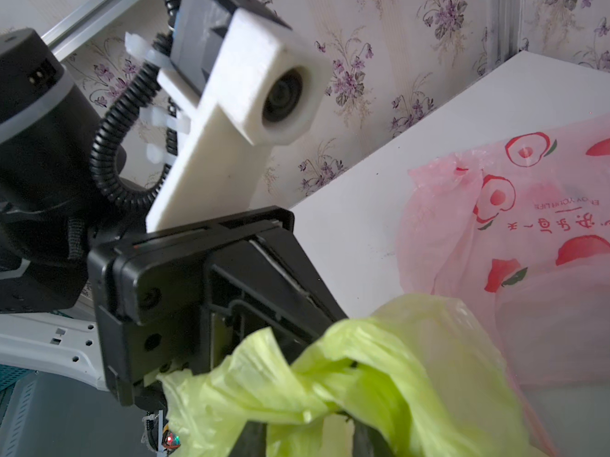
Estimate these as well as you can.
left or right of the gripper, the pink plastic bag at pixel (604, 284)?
right
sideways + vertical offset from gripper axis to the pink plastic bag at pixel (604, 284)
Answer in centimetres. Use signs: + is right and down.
31, 9
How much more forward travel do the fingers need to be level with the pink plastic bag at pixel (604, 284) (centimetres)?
21
